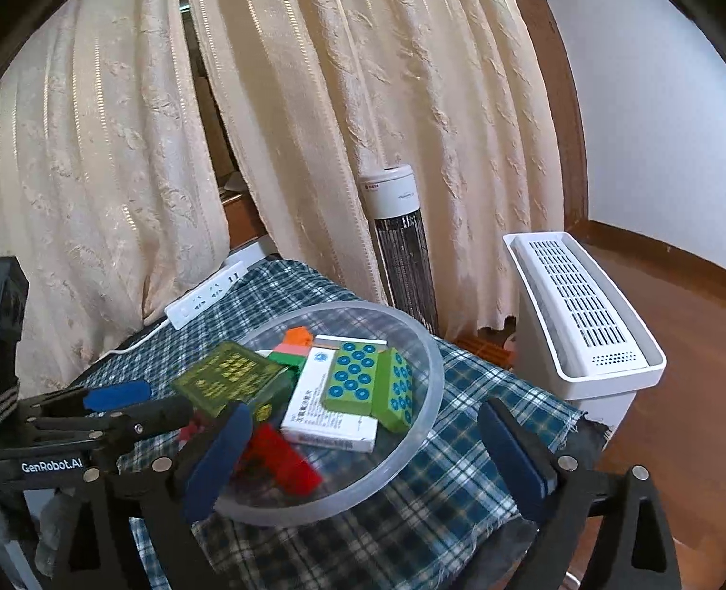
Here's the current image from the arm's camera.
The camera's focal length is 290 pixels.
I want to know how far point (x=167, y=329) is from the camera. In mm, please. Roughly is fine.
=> 482
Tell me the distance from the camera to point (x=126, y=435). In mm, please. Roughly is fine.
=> 95
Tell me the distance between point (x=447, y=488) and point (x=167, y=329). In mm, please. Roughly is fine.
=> 554
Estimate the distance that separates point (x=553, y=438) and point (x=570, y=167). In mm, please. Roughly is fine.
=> 2137
